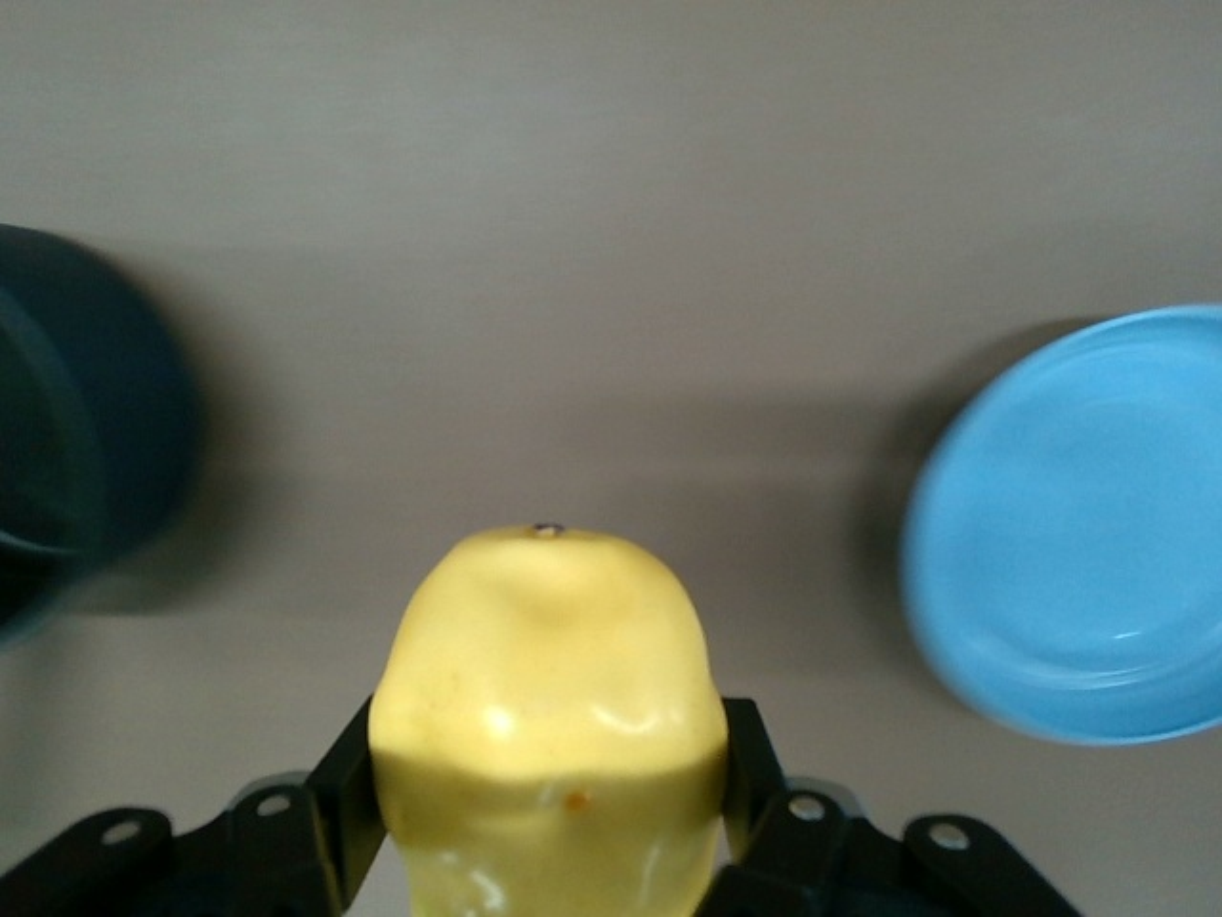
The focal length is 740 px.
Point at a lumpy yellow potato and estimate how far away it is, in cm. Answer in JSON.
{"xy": [548, 721], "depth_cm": 12.7}
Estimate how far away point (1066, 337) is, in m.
0.294
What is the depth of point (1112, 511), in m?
0.330
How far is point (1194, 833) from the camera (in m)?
0.380
